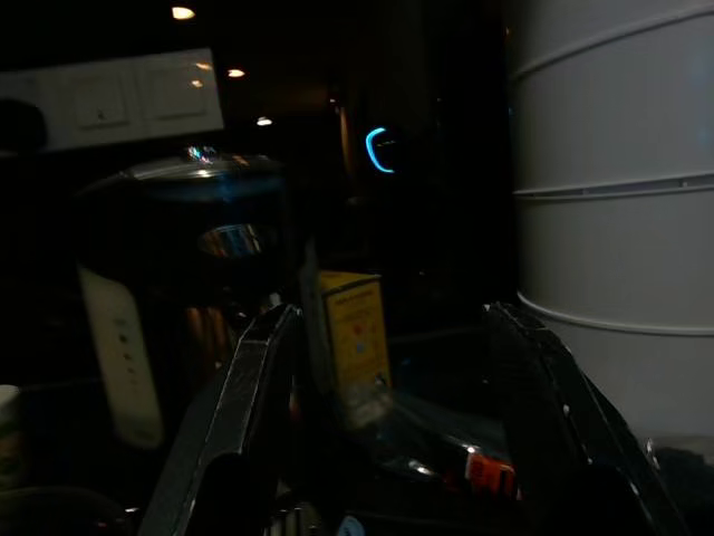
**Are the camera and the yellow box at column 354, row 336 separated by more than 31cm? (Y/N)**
Y.

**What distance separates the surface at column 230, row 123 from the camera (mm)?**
501mm.

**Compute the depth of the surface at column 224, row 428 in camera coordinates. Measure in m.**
0.069m.

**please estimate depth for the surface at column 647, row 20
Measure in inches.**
11.0in.

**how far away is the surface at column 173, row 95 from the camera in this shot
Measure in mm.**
485mm.

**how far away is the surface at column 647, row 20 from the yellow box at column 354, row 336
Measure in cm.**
34.5cm.

